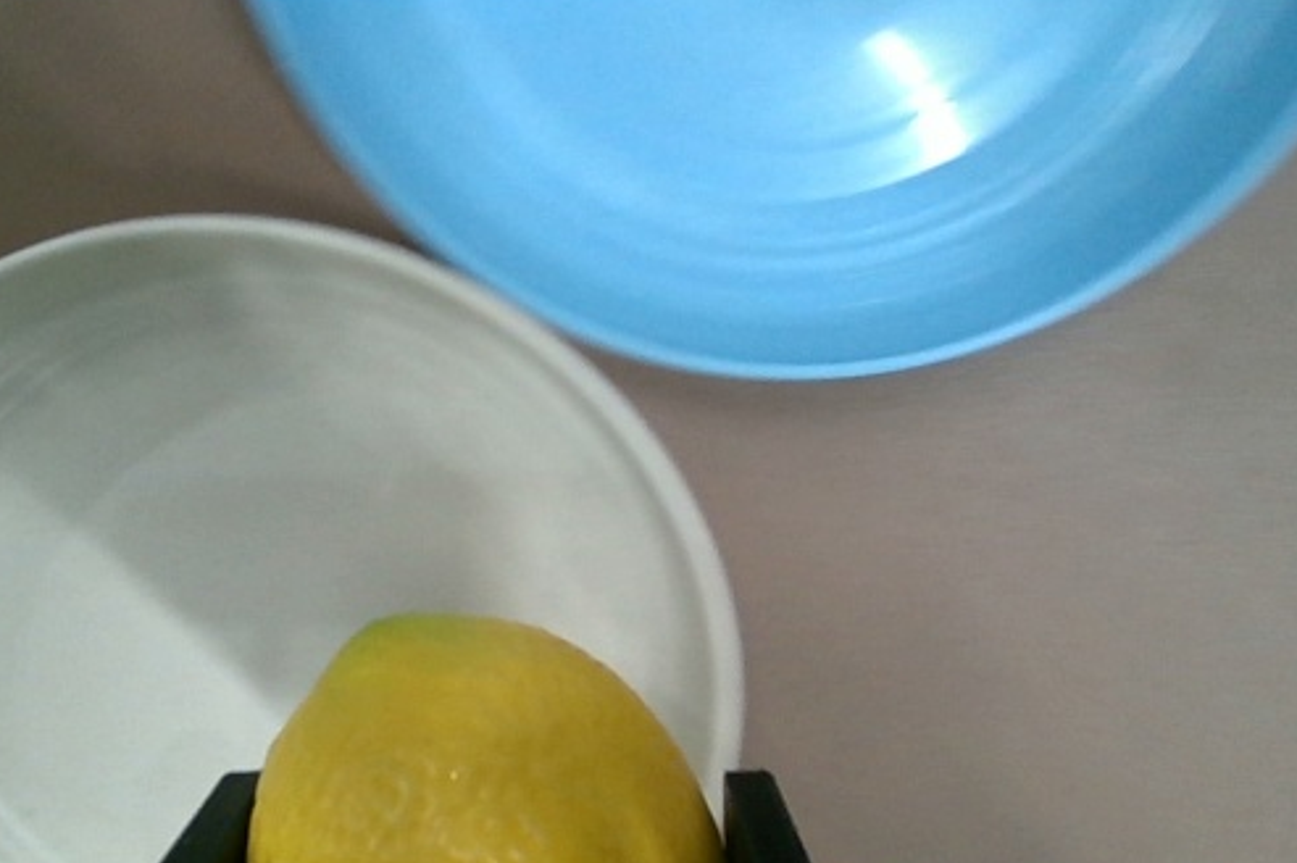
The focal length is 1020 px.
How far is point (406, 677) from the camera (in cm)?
14.1
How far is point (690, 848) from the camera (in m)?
0.136
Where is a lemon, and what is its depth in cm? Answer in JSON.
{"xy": [488, 840], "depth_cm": 12.4}
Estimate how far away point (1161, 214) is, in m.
0.194
